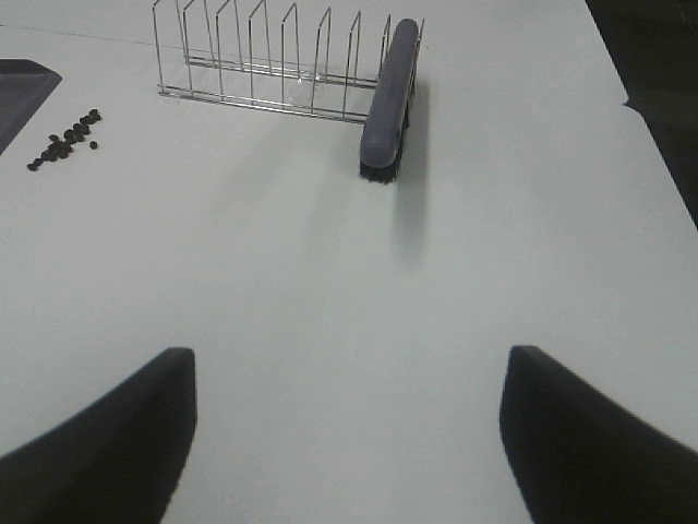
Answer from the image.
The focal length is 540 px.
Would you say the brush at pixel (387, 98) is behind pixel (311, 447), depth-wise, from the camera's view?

yes

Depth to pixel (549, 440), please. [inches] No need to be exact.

Close to 4 inches.

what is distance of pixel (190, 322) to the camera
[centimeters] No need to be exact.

Looks like 43 centimeters.

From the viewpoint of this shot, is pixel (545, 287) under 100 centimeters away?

yes

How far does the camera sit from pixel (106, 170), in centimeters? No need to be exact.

About 55 centimeters from the camera.

